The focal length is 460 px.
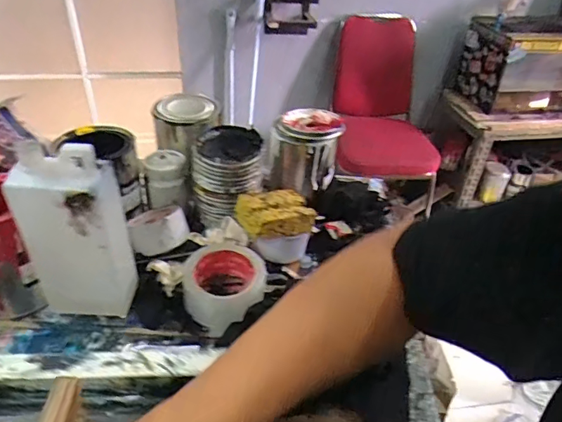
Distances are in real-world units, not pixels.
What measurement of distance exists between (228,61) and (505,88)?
47.33 inches

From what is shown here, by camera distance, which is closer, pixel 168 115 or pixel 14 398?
pixel 14 398

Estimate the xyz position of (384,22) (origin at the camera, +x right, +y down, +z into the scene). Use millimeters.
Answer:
(449, -816, 2005)

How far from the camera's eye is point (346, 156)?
1.688 metres

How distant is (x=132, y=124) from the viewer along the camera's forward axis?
2228 millimetres

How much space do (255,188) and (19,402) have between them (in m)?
0.395

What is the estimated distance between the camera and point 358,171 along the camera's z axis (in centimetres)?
176.5

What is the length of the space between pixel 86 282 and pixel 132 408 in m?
0.171

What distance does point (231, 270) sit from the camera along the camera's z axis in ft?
2.043

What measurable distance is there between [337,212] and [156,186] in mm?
288

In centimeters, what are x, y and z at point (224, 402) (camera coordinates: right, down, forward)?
(-3.6, 12.3, 29.6)

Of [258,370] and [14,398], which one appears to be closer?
[258,370]

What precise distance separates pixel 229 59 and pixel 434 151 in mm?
921

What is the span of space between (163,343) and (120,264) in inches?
4.35

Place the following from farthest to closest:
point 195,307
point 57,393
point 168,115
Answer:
point 168,115, point 195,307, point 57,393

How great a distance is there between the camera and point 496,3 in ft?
7.729

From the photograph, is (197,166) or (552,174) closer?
(197,166)

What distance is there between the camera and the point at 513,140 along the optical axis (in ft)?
6.635

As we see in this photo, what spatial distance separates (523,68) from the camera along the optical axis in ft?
6.259

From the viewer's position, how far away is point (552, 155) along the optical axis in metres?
2.176

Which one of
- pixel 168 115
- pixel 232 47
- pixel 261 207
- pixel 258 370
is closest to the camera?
pixel 258 370

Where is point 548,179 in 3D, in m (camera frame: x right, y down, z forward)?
(1.349, -0.160, 2.322)

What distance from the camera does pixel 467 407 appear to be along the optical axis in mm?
1367
